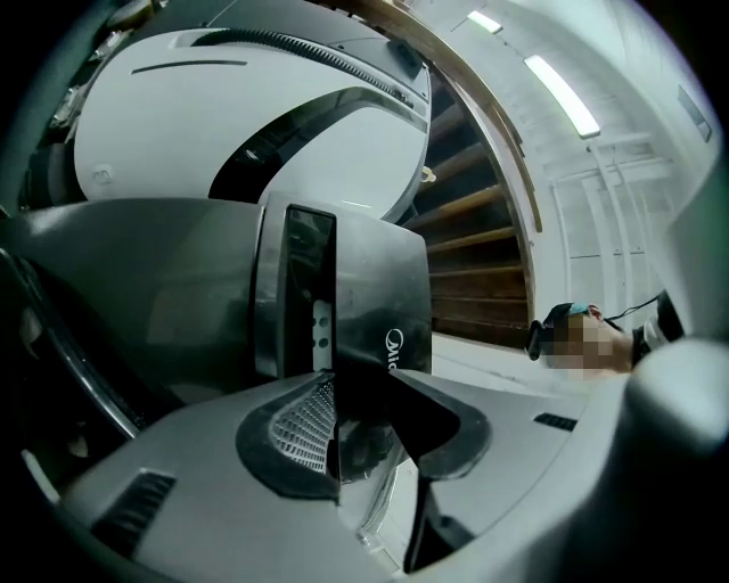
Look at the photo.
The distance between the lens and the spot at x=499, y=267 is 1049 millimetres.
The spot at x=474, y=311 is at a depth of 1474 millimetres.
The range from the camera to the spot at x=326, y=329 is 103 millimetres.
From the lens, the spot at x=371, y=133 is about 280 millimetres away.
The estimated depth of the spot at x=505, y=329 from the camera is 1242 millimetres.
